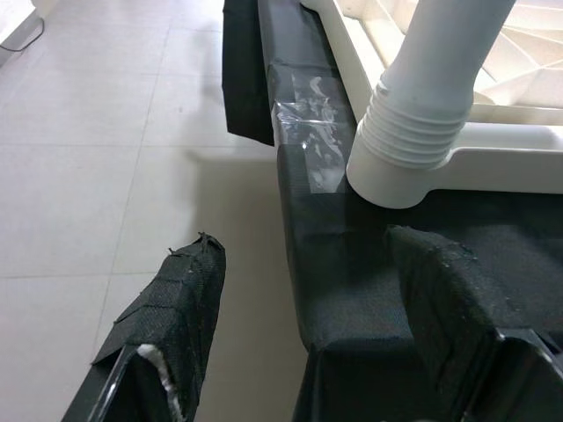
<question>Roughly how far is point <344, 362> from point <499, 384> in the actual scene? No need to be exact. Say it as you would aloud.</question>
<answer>one hundred four millimetres</answer>
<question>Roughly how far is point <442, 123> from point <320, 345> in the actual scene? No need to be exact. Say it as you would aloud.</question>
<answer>one hundred twenty-one millimetres</answer>
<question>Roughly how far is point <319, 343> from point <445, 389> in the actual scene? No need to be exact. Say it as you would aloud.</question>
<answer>ninety-two millimetres</answer>
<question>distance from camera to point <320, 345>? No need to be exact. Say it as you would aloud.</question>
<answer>one hundred fifty-nine millimetres</answer>
